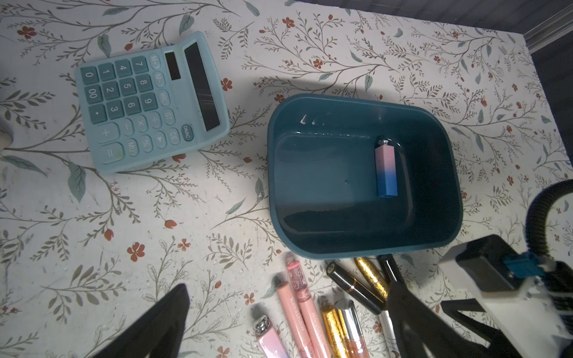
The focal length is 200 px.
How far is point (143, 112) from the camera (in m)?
0.218
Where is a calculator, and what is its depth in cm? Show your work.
Location: (154, 107)
Endpoints: (84, 122), (219, 84)
Apparent size = √((219 − 84)² + (122 − 84)²) = 140 px
True size ≈ 14.5 cm
Depth = focal length × true size / apparent size = 200 × 14.5 / 140 = 20.7 cm
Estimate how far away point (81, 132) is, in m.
0.217
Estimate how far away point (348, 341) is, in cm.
22.9
